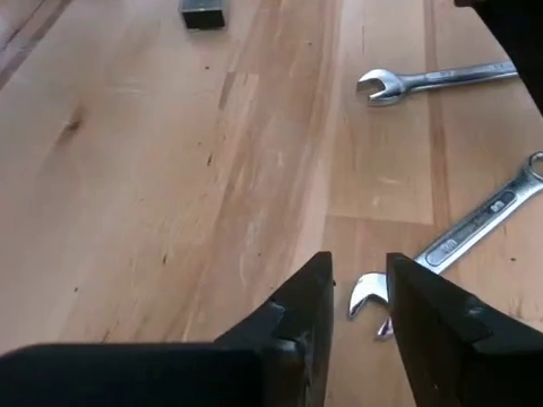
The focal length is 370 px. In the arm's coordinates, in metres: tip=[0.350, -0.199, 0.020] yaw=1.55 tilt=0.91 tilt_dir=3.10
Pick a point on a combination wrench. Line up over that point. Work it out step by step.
Combination wrench: pixel (457, 235)
Where the gripper would land: (351, 299)
Error right in the image: about 0.042 m
Error up in the image: about 0.025 m
Image right, in the arm's axes = (cos(yaw), sin(yaw)) = (cos(1.55), sin(1.55)) = (0.021, 1.000)
Image up, in the arm's axes = (-sin(yaw), cos(yaw)) = (-1.000, 0.021)
Move = error right * image right + error up * image up = 0.042 * (0.021, 1.000) + 0.025 * (-1.000, 0.021) = (-0.024, 0.043) m
New position = tip + move = (0.350, -0.199) + (-0.024, 0.043) = (0.326, -0.156) m
Distance to move = sqrt((-0.024)^2 + 0.043^2) = 0.049 m
Lined up already (within 0.02 m)? 0.049 >= 0.02, so no
